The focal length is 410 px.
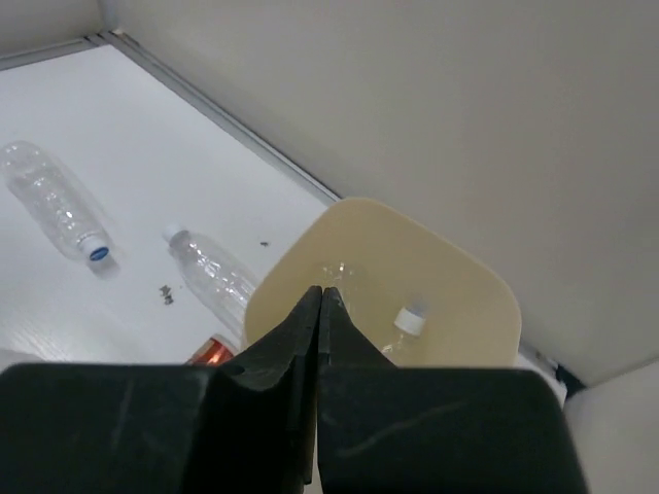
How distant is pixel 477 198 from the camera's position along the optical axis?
607 millimetres

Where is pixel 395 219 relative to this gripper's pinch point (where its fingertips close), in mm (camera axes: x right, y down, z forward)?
(60, -42, 235)

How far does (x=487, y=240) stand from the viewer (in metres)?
0.636

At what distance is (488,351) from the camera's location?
37.2 cm

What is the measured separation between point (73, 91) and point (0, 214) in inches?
11.91

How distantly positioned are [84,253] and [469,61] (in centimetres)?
55.1

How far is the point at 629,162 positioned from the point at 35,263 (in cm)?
75.1

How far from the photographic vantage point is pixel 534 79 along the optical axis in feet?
1.556

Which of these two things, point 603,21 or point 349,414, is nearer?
point 349,414

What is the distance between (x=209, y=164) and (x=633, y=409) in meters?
0.751

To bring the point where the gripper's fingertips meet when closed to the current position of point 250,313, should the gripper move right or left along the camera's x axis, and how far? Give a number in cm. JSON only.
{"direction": "left", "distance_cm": 5.8}

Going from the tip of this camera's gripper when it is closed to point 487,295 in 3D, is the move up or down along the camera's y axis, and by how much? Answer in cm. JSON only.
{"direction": "down", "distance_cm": 3.1}

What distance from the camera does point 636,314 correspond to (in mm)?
555

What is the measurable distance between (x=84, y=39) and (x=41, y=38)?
0.080m

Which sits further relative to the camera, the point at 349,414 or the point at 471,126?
the point at 471,126

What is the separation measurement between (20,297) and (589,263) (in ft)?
2.459

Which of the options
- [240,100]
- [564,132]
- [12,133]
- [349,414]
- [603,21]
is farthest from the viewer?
[240,100]

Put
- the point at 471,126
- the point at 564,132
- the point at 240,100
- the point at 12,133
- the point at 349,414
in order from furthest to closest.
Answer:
the point at 240,100, the point at 12,133, the point at 471,126, the point at 564,132, the point at 349,414

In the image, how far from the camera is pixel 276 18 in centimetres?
64.4

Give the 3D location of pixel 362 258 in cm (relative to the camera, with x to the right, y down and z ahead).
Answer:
(2.5, 1.5, 41.8)

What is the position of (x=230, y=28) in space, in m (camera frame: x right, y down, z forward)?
(-0.193, -0.384, 0.714)

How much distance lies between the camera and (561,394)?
0.665 metres

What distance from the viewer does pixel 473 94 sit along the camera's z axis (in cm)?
52.7

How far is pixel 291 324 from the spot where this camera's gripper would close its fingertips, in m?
0.045

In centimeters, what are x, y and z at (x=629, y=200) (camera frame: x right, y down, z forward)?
(35.2, -5.3, 48.3)

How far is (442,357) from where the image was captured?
431mm
